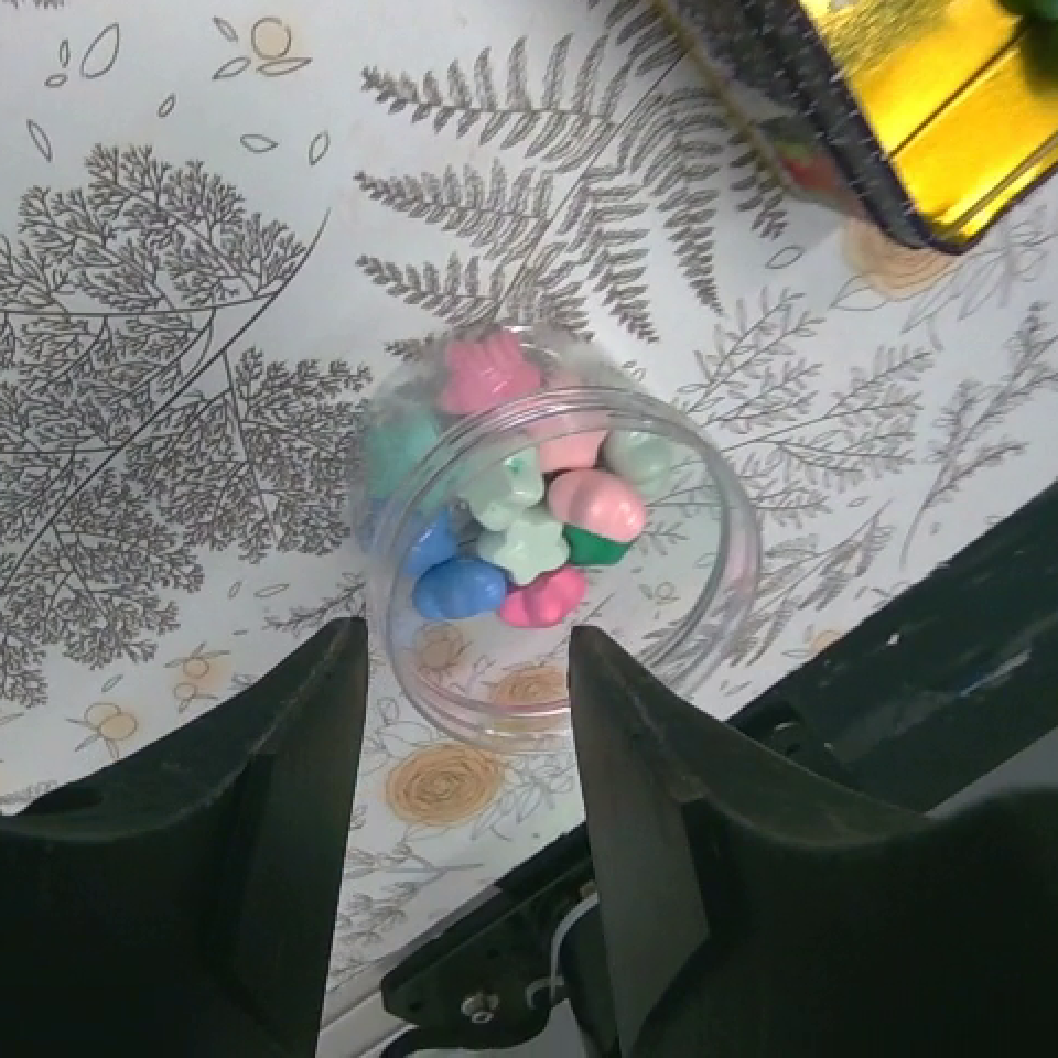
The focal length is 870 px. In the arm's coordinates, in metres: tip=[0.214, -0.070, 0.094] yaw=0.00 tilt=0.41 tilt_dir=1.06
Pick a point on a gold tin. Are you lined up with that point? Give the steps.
Gold tin: at (915, 115)
Spot straight below the gripper: (421, 504)
Offset right in the picture ≈ 0.120 m
Offset up in the picture ≈ 0.076 m
Picture right, in the arm's axes = (cos(yaw), sin(yaw)) = (cos(0.00), sin(0.00)) = (1.000, 0.000)
Picture up, in the arm's axes = (-sin(yaw), cos(yaw)) = (0.000, 1.000)
Move = offset right × picture right + offset up × picture up = 0.120 × (1.000, 0.000) + 0.076 × (0.000, 1.000) = (0.120, 0.076) m
Goal = tip + move = (0.214, -0.070) + (0.120, 0.076) = (0.334, 0.006) m
Distance to move = √(0.120² + 0.076²) = 0.142 m
Lined up (within 0.02 m)? 0.142 ≥ 0.02, so no
